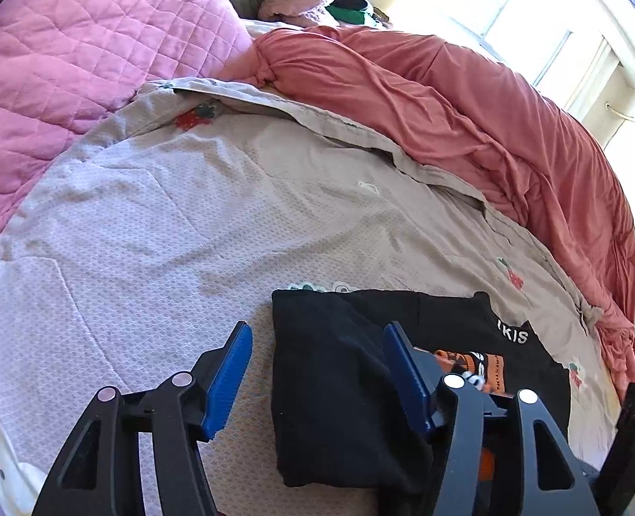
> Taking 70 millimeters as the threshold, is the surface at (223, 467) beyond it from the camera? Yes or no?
yes
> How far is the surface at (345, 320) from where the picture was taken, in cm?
18.2 centimeters
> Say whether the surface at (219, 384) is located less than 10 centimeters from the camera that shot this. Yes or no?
yes
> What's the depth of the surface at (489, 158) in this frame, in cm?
47.0 centimeters
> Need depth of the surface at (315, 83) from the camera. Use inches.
17.2 inches
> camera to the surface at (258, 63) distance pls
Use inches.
18.2 inches
